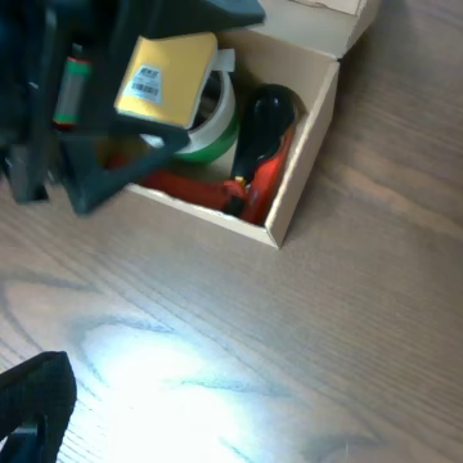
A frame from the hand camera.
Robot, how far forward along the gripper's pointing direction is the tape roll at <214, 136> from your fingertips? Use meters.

0.269 meters

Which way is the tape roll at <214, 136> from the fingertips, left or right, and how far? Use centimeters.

left by 4.7 centimeters

